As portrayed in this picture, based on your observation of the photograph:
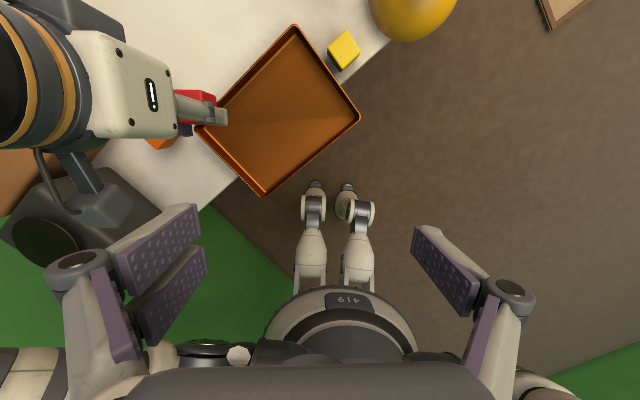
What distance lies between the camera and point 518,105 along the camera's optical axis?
3.412ft

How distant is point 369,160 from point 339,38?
86.9cm

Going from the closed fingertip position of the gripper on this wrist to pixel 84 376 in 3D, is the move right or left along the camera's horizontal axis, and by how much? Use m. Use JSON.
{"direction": "left", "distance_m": 0.040}

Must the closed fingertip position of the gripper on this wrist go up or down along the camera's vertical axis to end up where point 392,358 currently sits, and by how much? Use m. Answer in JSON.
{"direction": "down", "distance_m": 0.196}

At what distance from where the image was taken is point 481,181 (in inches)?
46.33

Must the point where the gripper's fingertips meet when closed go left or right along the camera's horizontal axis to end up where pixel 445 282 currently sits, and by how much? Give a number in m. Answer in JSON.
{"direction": "right", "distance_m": 0.062}

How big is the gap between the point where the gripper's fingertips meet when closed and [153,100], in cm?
12.9

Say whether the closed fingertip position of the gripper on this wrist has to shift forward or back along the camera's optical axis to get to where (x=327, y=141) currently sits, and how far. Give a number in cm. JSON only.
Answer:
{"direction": "forward", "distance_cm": 25.4}

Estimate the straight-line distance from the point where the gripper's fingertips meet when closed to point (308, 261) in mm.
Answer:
577

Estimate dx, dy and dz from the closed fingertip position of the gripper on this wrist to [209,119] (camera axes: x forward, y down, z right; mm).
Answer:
(88, -101, -102)

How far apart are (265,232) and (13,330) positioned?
0.90 meters

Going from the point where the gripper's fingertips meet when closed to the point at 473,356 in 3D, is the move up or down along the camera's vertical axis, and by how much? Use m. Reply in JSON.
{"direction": "down", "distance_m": 0.019}

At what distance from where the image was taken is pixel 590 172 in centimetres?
115.3

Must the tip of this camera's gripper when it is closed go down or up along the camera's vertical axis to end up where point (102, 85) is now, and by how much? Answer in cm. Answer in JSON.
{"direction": "up", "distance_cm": 8.0}

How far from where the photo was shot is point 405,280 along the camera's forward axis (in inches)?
56.02

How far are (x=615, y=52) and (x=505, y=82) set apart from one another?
17.55 inches

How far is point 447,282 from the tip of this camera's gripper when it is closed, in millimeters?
71

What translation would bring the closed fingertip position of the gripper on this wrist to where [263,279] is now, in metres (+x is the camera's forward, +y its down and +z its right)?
(1.091, 0.410, -0.301)

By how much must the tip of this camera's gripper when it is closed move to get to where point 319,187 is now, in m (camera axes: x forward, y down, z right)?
(1.005, -0.086, 0.003)

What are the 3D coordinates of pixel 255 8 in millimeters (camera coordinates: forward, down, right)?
(321, -273, -92)
